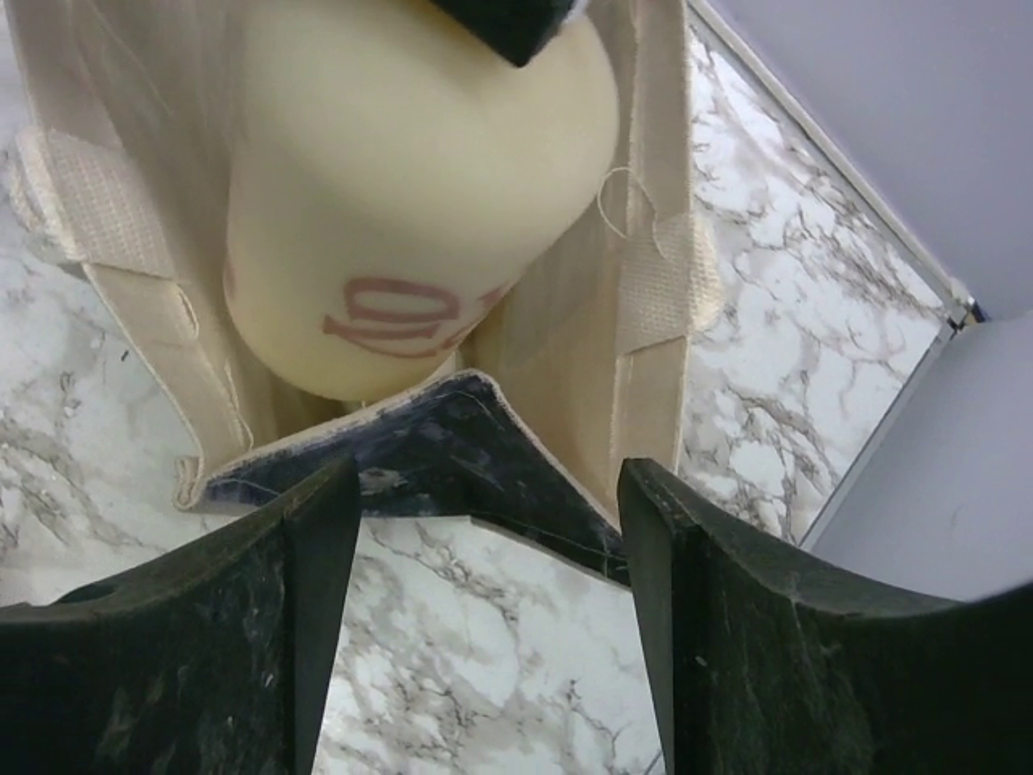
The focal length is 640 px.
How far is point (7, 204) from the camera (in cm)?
40.5
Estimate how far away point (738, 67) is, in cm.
59.4
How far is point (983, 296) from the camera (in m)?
0.640
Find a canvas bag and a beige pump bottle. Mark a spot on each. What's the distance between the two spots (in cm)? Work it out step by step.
Canvas bag: at (120, 173), depth: about 17.2 cm
Beige pump bottle: at (410, 168), depth: about 10.9 cm
Offset across the image: about 9.3 cm
Depth offset = 17.2 - 10.9 = 6.3 cm
Straight-line distance = sqrt(offset across the image^2 + depth offset^2) = sqrt(9.3^2 + 6.3^2) = 11.2 cm
